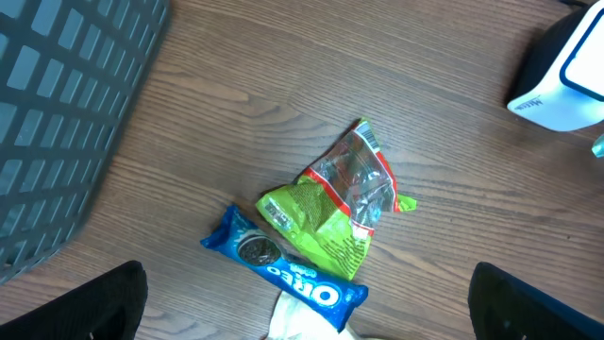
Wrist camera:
Input: Using the usual image convention with the origin at the top-left corner, which has a smaller row index: the barcode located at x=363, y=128 or the blue Oreo pack?
Output: The barcode
Input: In the camera's view, shifting the gripper which way, right or left, would widen the sideways gap to the barcode?
Output: Left
